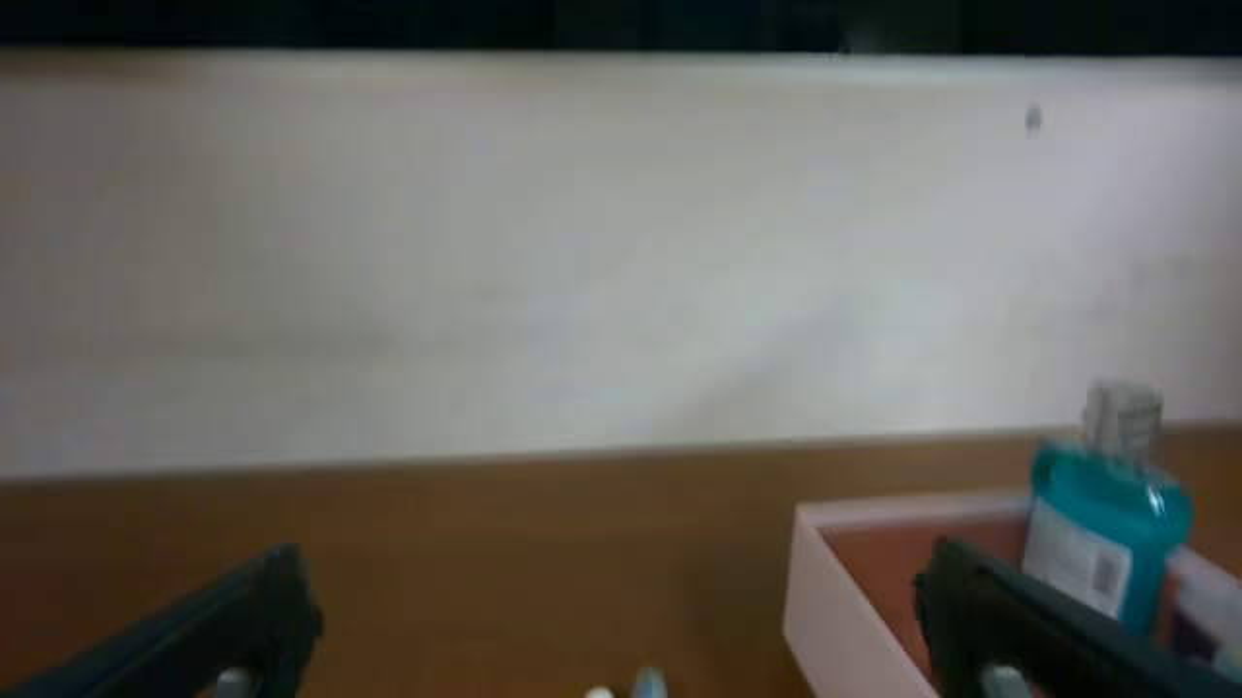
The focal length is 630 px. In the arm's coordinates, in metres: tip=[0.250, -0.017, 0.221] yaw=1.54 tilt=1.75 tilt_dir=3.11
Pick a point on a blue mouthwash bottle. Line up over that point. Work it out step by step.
Blue mouthwash bottle: at (1111, 512)
Spot straight below the gripper: below the picture
Gap right in the picture ≈ 0.262 m
Gap up in the picture ≈ 0.214 m
Picture right, in the arm's axes = (cos(yaw), sin(yaw)) = (cos(1.54), sin(1.54)) = (0.031, 1.000)
Picture up, in the arm's axes = (-sin(yaw), cos(yaw)) = (-1.000, 0.031)
Move = gap right × picture right + gap up × picture up = 0.262 × (0.031, 1.000) + 0.214 × (-1.000, 0.031) = (-0.206, 0.269) m
Target = tip + move = (0.250, -0.017) + (-0.206, 0.269) = (0.044, 0.252) m
Distance to move = √((-0.206)² + 0.269²) = 0.339 m
Lined up to begin with (within 0.02 m)? 0.339 ≥ 0.02, so no
